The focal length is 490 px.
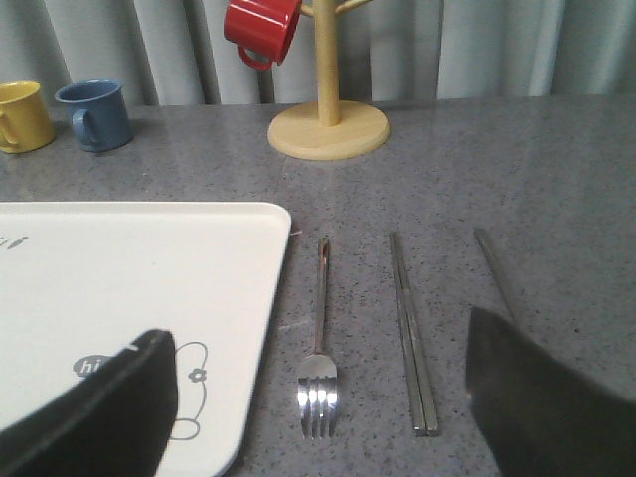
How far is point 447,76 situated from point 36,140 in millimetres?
535

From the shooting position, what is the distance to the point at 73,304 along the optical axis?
14.82 inches

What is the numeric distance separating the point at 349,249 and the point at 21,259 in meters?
0.28

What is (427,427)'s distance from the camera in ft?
0.90

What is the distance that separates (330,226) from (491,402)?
34.1 centimetres

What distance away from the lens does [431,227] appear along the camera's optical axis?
1.419 ft

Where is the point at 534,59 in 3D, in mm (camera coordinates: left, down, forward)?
(-280, -215, 631)

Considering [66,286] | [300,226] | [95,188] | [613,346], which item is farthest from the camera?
[95,188]

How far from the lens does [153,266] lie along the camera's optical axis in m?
0.41

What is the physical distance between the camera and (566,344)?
12.60 inches

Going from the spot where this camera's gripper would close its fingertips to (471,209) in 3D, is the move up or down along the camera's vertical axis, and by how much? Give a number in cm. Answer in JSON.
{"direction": "up", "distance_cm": 4.8}

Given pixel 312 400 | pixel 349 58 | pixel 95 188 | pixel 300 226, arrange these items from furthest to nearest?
pixel 349 58 → pixel 95 188 → pixel 300 226 → pixel 312 400

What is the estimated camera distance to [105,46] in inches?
26.93

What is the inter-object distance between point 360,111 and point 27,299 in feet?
1.37

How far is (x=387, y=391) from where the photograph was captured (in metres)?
0.30

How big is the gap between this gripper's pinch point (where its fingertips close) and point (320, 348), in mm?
216

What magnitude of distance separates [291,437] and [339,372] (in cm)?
5.3

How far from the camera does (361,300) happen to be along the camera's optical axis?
1.195 ft

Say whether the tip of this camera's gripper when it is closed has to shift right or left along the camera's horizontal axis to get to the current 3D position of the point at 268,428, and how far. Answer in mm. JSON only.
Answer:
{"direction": "left", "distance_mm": 30}

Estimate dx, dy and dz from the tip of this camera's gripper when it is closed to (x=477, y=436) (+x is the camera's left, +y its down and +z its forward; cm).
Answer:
(-8.7, 8.4, 15.7)

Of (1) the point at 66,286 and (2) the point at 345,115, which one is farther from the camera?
(2) the point at 345,115

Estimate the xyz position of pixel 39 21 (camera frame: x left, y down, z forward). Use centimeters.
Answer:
(37.9, -28.3, 67.9)

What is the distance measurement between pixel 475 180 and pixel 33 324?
40.6 cm

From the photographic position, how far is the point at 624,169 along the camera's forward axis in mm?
488

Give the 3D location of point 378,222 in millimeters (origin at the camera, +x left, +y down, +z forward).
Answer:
(-57, -5, 443)

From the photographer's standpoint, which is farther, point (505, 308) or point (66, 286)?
point (66, 286)

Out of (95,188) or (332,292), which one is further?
(95,188)
